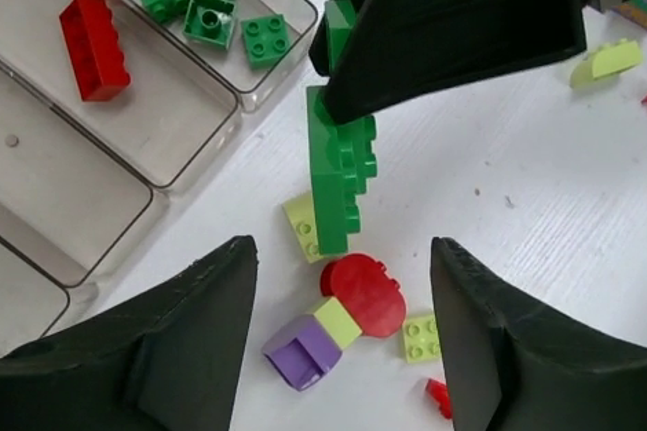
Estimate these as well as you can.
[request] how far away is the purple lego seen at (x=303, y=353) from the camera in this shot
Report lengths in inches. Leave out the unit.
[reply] 13.4
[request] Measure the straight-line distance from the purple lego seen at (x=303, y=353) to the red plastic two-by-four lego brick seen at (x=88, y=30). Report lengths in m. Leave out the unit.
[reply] 0.253
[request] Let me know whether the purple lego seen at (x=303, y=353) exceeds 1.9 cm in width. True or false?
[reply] true
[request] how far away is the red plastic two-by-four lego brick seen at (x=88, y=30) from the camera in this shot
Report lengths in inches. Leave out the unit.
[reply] 13.9
